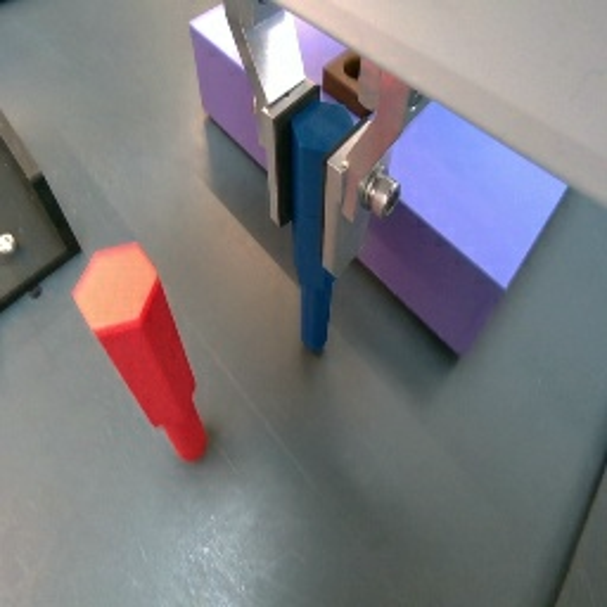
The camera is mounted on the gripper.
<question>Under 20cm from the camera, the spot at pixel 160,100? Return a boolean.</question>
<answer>false</answer>
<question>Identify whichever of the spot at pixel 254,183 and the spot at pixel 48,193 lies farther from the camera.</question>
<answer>Of the pair the spot at pixel 254,183 and the spot at pixel 48,193, the one farther out is the spot at pixel 254,183.</answer>
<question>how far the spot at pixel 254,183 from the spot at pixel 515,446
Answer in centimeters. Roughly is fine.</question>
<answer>In the real scene, the spot at pixel 254,183 and the spot at pixel 515,446 are separated by 20cm, point to point.</answer>
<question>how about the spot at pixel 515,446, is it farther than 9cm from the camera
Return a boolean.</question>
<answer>true</answer>
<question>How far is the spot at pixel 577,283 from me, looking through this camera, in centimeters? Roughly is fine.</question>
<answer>In this image, the depth of the spot at pixel 577,283 is roughly 23cm.</answer>
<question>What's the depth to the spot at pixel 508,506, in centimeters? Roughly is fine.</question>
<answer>From the lens, the spot at pixel 508,506 is about 17cm away.</answer>
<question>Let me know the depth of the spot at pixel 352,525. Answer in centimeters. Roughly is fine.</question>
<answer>The spot at pixel 352,525 is at a depth of 17cm.</answer>
